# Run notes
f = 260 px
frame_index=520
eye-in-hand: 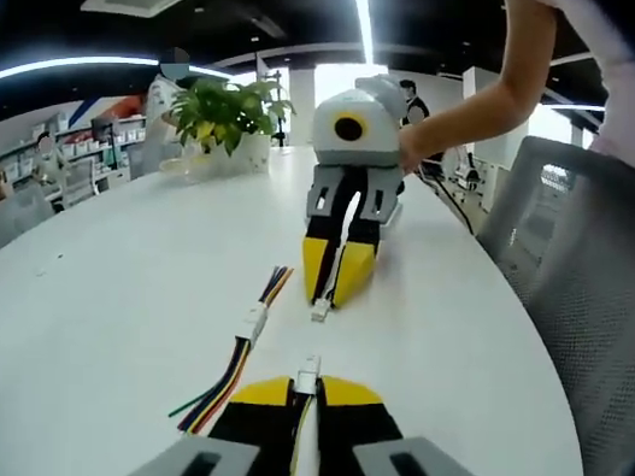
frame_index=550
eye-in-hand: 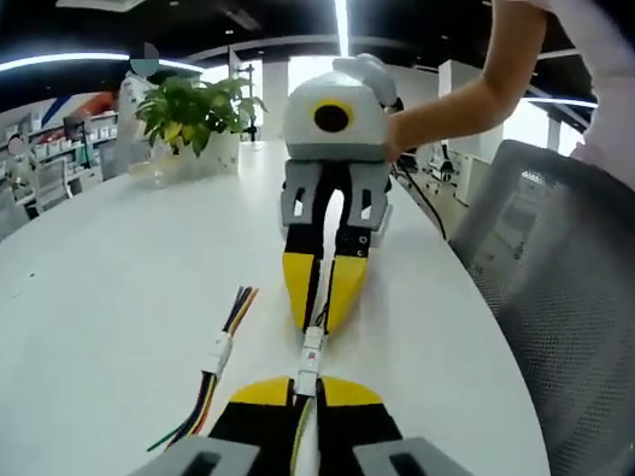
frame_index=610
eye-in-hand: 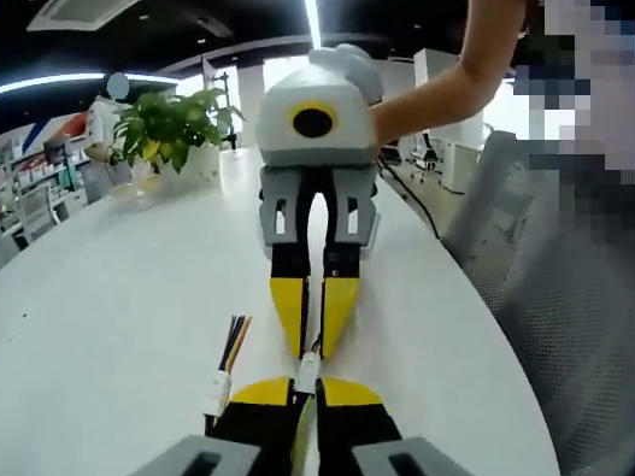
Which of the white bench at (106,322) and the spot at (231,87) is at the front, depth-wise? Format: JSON {"estimate": "white bench at (106,322)"}
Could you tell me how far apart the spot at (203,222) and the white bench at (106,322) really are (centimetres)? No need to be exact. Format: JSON {"estimate_cm": 26}
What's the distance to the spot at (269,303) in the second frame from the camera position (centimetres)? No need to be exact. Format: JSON {"estimate_cm": 20}
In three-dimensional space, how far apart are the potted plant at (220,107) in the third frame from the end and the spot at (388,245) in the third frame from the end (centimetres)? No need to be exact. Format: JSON {"estimate_cm": 61}
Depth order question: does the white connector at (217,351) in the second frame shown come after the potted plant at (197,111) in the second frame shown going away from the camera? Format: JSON {"estimate": false}
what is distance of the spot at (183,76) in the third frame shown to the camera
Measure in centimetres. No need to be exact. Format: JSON {"estimate_cm": 467}
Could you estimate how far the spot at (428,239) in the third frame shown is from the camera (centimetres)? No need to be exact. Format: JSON {"estimate_cm": 32}
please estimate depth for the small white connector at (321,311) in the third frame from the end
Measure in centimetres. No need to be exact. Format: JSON {"estimate_cm": 17}
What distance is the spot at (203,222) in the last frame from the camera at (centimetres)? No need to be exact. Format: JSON {"estimate_cm": 42}
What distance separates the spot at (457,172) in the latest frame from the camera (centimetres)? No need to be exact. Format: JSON {"estimate_cm": 320}
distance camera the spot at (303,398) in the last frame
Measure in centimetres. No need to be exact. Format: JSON {"estimate_cm": 11}
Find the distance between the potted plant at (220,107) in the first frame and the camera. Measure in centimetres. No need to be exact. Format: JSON {"estimate_cm": 61}
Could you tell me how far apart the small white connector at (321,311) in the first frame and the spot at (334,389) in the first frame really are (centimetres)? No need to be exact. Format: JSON {"estimate_cm": 8}
